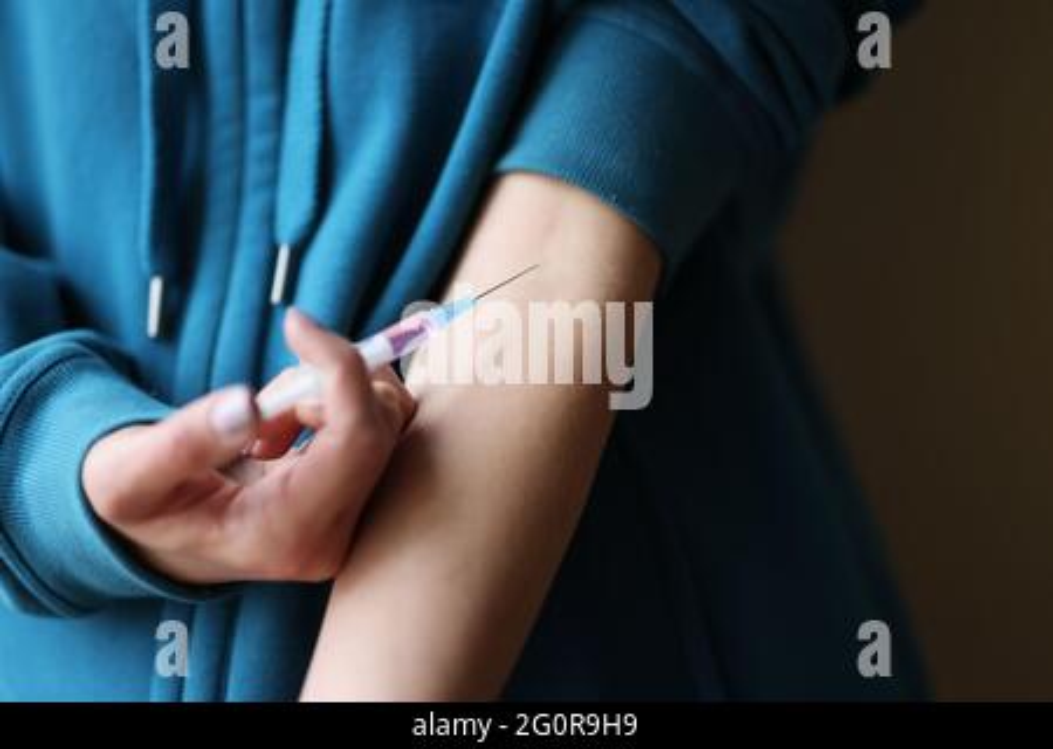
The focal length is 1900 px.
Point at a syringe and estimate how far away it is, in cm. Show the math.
Location: (377, 349)
Edge pixels: (258, 408), (534, 268)
Size in the image = √((534 − 258)² + (408 − 268)²) = 309 px
Real size ≈ 11.0 cm
Distance = focal length × real size / size in the image = 1900 × 11.0 / 309 = 67.6 cm
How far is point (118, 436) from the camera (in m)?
0.64
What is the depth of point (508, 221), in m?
0.71
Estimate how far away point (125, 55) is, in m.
0.72
